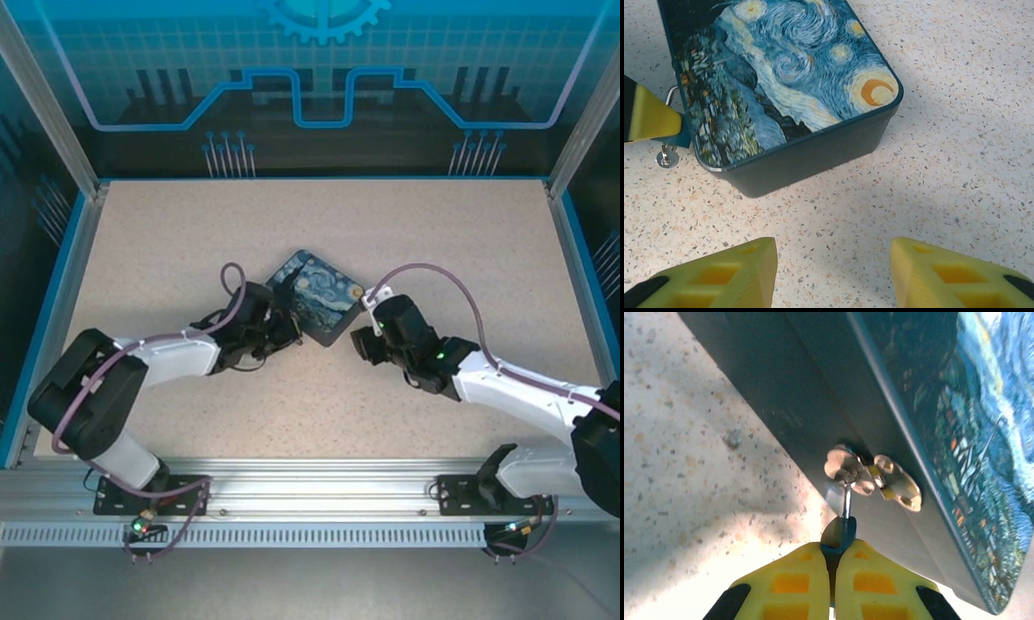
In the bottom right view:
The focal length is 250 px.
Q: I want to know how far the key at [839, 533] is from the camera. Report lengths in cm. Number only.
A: 8.5
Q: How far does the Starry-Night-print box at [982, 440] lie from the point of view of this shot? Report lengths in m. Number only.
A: 0.080
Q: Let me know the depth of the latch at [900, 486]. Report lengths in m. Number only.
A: 0.070
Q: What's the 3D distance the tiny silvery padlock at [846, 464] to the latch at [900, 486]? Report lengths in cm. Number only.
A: 1.8
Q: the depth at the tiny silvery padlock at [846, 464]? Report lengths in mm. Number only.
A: 79
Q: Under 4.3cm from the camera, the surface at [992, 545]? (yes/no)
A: No
